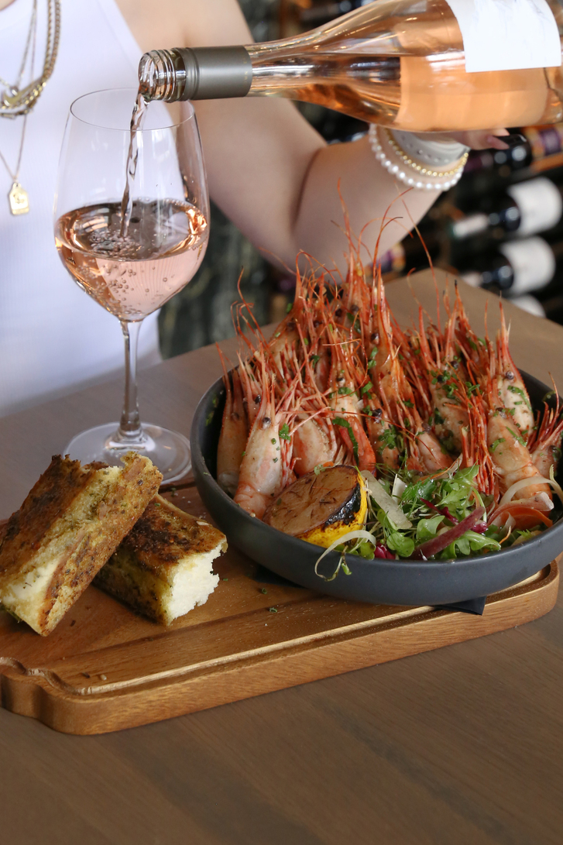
The wine bottle in background at (511,266) has a depth from the camera of 164.4 cm.
The salad greens has a depth from the camera of 65.2 cm.
The prawn at (265,453) has a depth from the camera of 69.5 cm.
The toasted bread slice at (164,564) has a depth from the camera of 62.7 cm.
